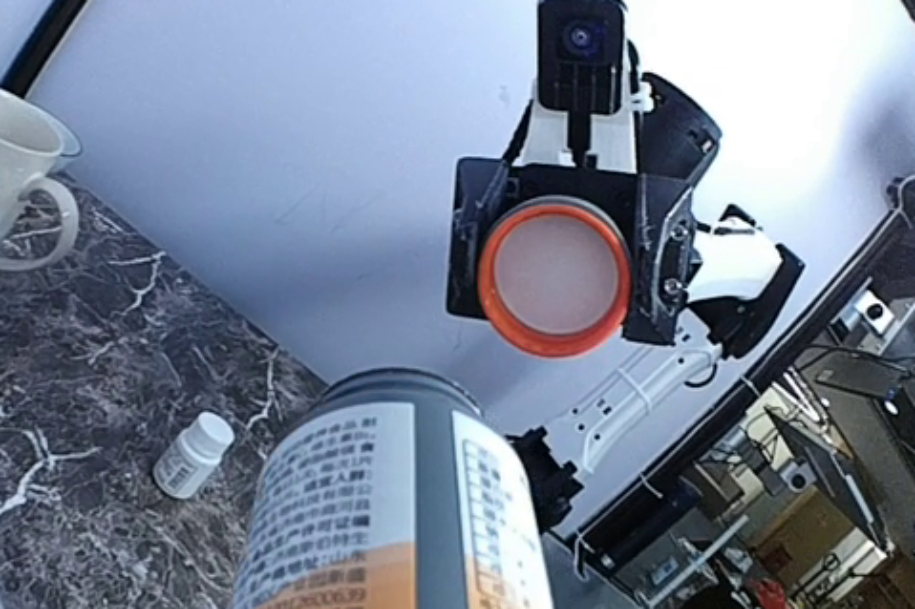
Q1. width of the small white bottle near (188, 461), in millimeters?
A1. roughly 33 millimeters

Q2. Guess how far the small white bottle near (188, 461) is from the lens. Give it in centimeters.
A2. roughly 42.0 centimeters

